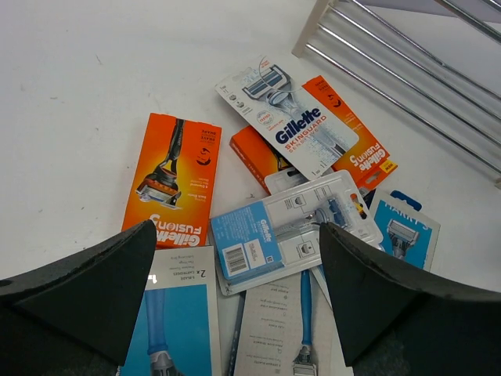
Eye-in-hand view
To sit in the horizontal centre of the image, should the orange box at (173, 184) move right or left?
right
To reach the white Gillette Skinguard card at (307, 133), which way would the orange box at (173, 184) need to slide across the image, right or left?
right
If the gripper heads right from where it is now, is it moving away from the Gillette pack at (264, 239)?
no
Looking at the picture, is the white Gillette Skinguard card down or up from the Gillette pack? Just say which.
up
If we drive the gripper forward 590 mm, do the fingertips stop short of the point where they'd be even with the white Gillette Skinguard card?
no
